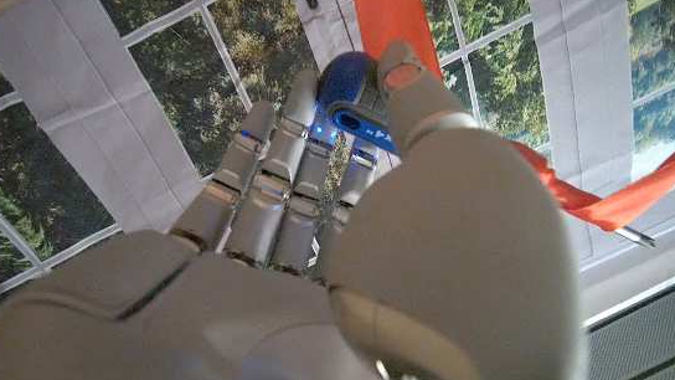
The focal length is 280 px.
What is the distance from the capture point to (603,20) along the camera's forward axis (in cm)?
47.1

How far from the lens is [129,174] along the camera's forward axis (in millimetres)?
411

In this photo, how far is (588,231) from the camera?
0.56m

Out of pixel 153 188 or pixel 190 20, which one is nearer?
pixel 190 20

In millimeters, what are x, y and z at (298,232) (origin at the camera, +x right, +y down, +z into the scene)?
(-18, 18, 124)

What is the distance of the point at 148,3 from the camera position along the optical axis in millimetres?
366

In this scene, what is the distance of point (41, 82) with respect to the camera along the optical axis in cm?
36.1

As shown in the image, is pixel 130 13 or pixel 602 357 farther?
pixel 602 357

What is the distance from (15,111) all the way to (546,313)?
0.58 meters

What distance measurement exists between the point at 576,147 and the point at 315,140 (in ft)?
1.90

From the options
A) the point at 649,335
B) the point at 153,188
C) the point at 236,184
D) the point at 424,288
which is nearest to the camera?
the point at 424,288

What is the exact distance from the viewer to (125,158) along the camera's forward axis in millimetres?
405

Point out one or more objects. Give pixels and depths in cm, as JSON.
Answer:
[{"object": "blue-handled screwdriver", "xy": [350, 102], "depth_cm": 12.4}]

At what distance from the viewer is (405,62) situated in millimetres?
107

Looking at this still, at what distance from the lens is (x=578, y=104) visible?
0.50 m

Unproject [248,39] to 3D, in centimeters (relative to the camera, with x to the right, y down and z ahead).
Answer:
(-12.5, -19.5, 39.3)

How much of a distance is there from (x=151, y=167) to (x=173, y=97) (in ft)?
0.34

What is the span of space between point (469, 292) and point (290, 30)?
0.42m
